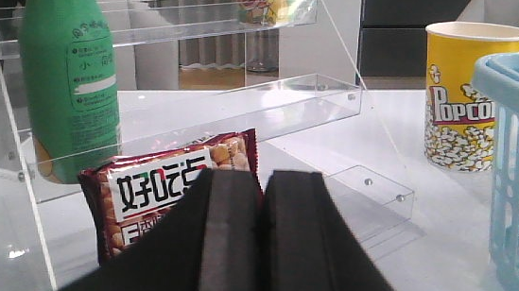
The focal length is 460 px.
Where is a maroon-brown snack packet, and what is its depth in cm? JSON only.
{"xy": [131, 192], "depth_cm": 32.9}
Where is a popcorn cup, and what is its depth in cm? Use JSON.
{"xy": [459, 114], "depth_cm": 57.7}
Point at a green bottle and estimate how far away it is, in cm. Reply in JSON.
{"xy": [66, 52], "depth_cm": 32.8}
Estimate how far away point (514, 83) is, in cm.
31.9
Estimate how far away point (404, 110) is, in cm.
83.9
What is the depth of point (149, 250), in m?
0.08
